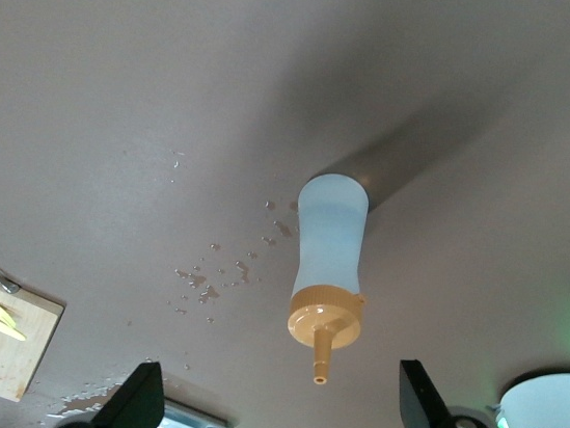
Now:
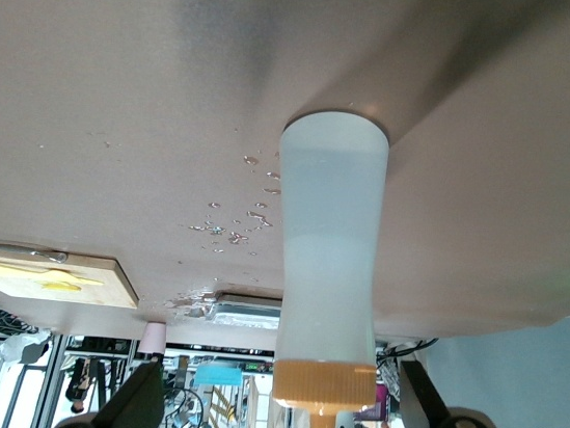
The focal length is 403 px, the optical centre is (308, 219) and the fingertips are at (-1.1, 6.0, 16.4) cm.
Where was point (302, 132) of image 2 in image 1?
[322, 184]
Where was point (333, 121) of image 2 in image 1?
[342, 181]
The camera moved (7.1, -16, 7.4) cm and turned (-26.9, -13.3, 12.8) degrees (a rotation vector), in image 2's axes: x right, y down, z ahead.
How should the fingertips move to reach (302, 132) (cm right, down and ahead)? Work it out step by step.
Same point in image 1: (322, 184)
Lens distortion: small
Without the rotation = (322, 184) rotated by (26.9, 13.3, -12.8) degrees = (396, -51)
Disparity in y = -51 − 132 = -183 px
Pixels from centre = -51 − 219 = -270 px
Depth = (focal length × move down − pixels from centre × move ahead) / disparity = (403 × (-16) − (-270) × 7.4) / (-183) = (-6448 − (-1998)) / (-183) = -4450 / (-183) = 24.3 cm
Right of the camera = (x − centre x) × depth / focal length = (302 − 308) × 24.3 / 403 = -0.4 cm
Down from the camera = (y − centre y) × depth / focal length = (132 − 219) × 24.3 / 403 = -5.2 cm
From the fingertips = (right, down, depth) − fingertips = (-0.4, -5.2, 24.3) − (-1.1, 6.0, 16.4) = (0.7, -11.2, 7.9) cm
Between the fingers? no
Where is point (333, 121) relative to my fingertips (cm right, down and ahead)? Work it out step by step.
Same point in image 1: (342, 181)
Lens distortion: small
Without the rotation = (342, 181) rotated by (26.9, 13.3, -12.8) degrees = (420, -64)
Disparity in y = -64 − 121 = -185 px
Pixels from centre = -64 − 219 = -283 px
Depth = (focal length × move down − pixels from centre × move ahead) / disparity = (403 × (-16) − (-283) × 7.4) / (-185) = (-6448 − (-2094.2)) / (-185) = -4353.8 / (-185) = 23.5 cm
Right of the camera = (x − centre x) × depth / focal length = (333 − 308) × 23.5 / 403 = 1.5 cm
Down from the camera = (y − centre y) × depth / focal length = (121 − 219) × 23.5 / 403 = -5.7 cm
From the fingertips = (right, down, depth) − fingertips = (1.5, -5.7, 23.5) − (-1.1, 6.0, 16.4) = (2.6, -11.7, 7.1) cm
Between the fingers? no
